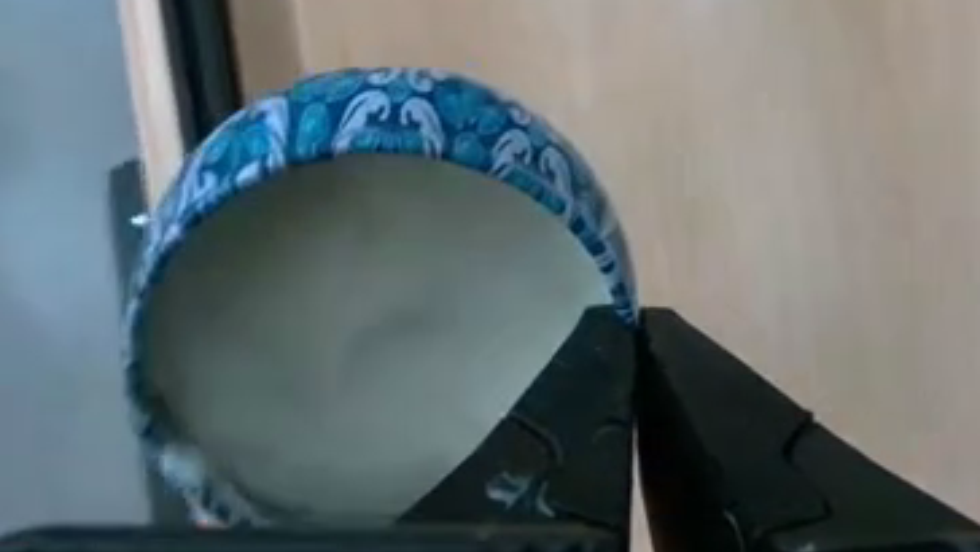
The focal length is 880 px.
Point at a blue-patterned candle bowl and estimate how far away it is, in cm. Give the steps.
Pixel: (380, 257)
Edges: (148, 453), (544, 125)
Size in the image = √((544 − 148)² + (453 − 125)²) = 514 px
Actual size ≈ 6.4 cm
Depth = focal length × actual size ÷ size in the image = 880 × 6.4 ÷ 514 = 11.0 cm
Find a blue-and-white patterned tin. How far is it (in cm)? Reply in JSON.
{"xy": [356, 111], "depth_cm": 9.5}
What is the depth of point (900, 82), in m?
0.176
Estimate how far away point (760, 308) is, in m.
0.174
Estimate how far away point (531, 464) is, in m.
0.067
